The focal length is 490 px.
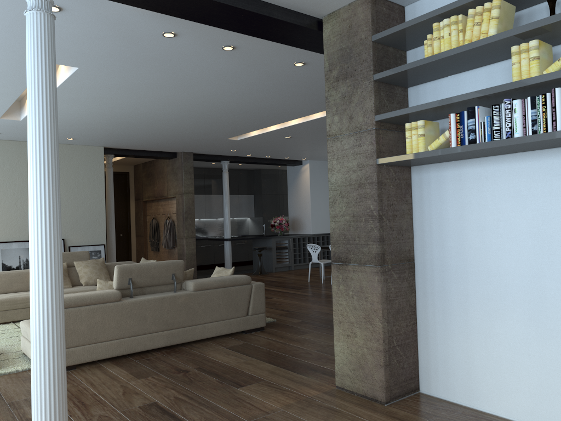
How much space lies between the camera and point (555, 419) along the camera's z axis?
297 centimetres

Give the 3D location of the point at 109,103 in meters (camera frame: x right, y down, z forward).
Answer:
(-2.28, -1.43, 6.49)

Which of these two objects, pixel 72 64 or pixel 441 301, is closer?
pixel 441 301

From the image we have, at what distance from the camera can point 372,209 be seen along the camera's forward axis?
3.57 meters

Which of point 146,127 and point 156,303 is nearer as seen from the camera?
point 156,303

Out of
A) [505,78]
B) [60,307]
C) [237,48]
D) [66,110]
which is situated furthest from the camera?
[66,110]

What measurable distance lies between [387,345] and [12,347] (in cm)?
435

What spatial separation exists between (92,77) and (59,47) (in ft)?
3.05

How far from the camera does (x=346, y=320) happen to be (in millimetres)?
3786

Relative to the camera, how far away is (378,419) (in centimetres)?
327

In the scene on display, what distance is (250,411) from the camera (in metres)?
3.48

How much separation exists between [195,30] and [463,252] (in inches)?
111

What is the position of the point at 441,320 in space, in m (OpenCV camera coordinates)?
(1.19, 0.81, 3.58)

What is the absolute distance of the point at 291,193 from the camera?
46.4 ft

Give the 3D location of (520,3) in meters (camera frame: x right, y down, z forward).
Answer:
(1.48, -1.27, 2.99)

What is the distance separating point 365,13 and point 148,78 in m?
2.80

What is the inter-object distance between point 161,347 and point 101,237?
5377 millimetres

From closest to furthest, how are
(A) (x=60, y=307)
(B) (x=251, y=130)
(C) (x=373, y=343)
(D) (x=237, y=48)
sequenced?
(A) (x=60, y=307)
(C) (x=373, y=343)
(D) (x=237, y=48)
(B) (x=251, y=130)

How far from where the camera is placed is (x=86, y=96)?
6.13 meters

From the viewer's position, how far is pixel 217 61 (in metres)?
4.94

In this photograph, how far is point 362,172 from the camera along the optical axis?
11.9 feet

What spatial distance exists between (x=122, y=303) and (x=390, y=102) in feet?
10.7

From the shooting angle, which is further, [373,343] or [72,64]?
[72,64]
